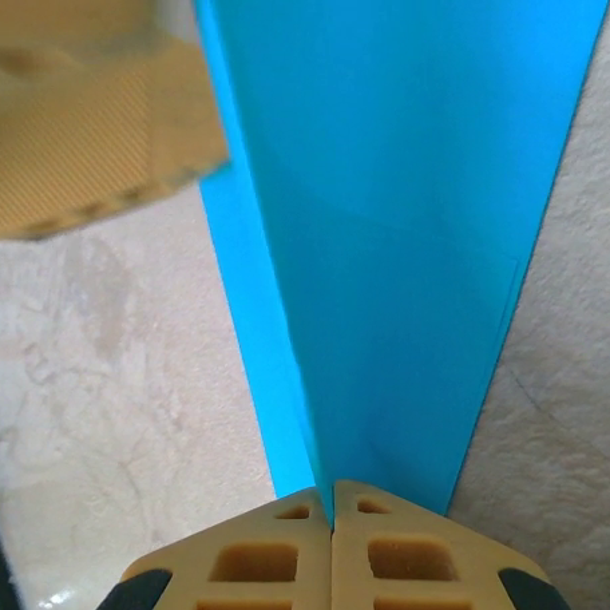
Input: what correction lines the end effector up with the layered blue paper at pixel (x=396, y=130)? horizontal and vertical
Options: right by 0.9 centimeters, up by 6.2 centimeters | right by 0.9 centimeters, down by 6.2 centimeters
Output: right by 0.9 centimeters, up by 6.2 centimeters
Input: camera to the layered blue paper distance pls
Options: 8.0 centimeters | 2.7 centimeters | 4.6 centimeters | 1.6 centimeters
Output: 8.0 centimeters
